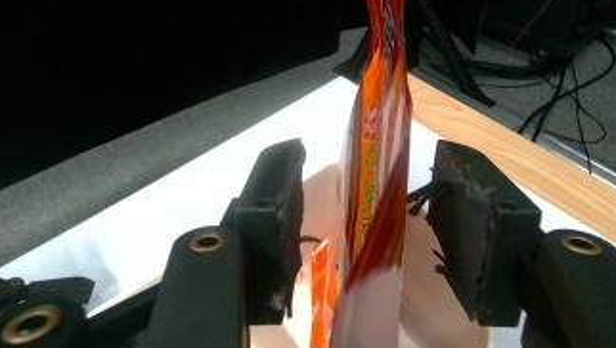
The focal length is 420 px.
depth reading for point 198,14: 1.09 m.
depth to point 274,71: 1.34 m.
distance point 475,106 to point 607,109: 0.42 m.
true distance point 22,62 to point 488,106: 1.36 m.
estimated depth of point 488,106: 1.41 m.
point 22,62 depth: 0.95 m.
